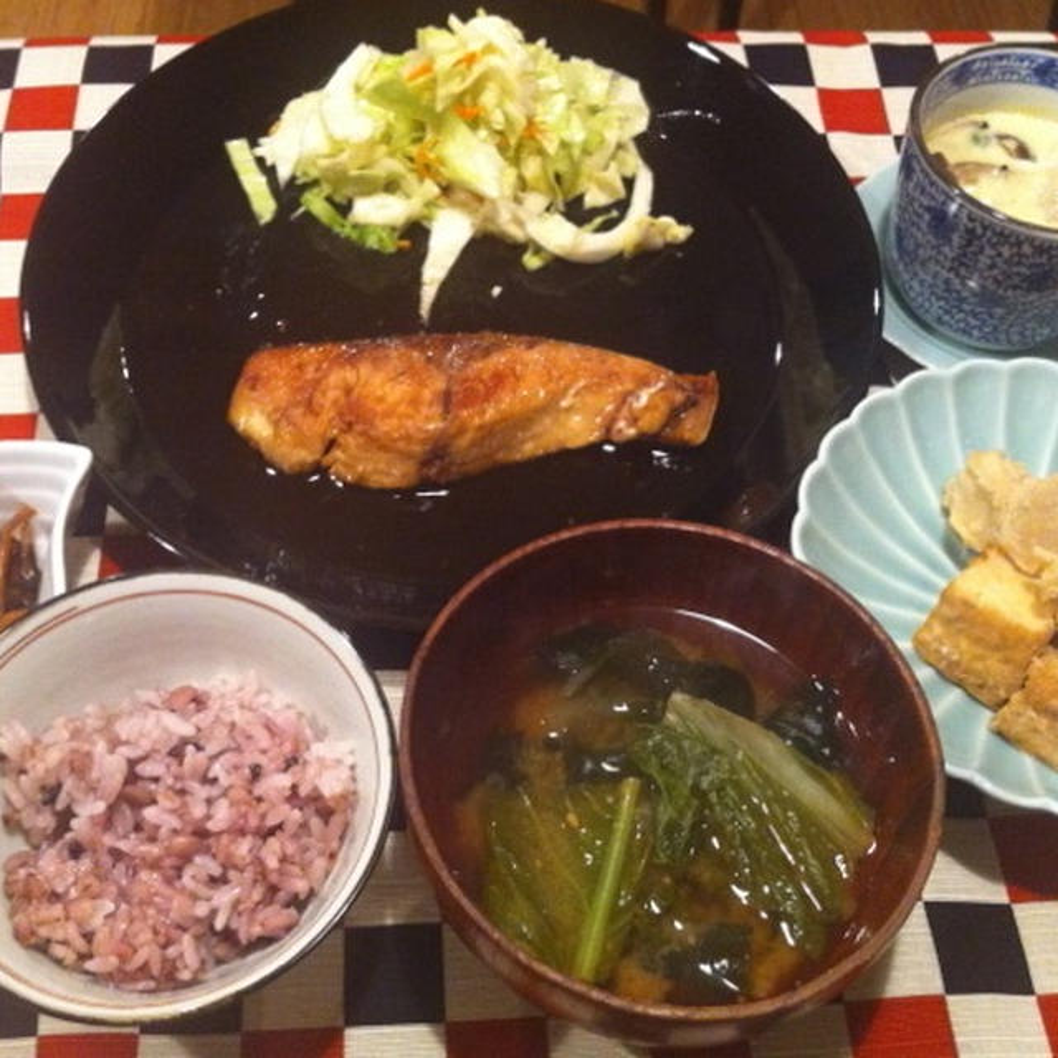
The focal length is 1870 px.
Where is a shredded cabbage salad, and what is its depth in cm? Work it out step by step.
Position in the image: (471, 151)
Edge pixels: (237, 141), (647, 167)
Size in pixels = √((647 − 237)² + (167 − 141)²) = 411 px
True size ≈ 12.7 cm
Depth = focal length × true size / size in pixels = 1870 × 12.7 / 411 = 57.8 cm
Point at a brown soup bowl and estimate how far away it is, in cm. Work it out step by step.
Position in the image: (716, 594)
Edge pixels: (419, 653), (939, 832)
Size in pixels = √((939 − 419)² + (832 − 653)²) = 550 px
True size ≈ 11.9 cm
Depth = focal length × true size / size in pixels = 1870 × 11.9 / 550 = 40.5 cm
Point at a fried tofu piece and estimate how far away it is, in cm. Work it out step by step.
Position in the image: (987, 627)
Edge pixels: (962, 686), (1012, 562)
Size in pixels = √((1012 − 962)² + (686 − 562)²) = 134 px
True size ≈ 3.1 cm
Depth = focal length × true size / size in pixels = 1870 × 3.1 / 134 = 43.3 cm
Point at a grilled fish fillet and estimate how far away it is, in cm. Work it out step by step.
Position in the image: (453, 405)
Edge pixels: (228, 412), (714, 395)
Size in pixels = √((714 − 228)² + (412 − 395)²) = 486 px
True size ≈ 13.1 cm
Depth = focal length × true size / size in pixels = 1870 × 13.1 / 486 = 50.4 cm
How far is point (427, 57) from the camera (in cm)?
57.7
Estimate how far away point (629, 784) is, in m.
0.40
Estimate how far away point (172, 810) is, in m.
0.40
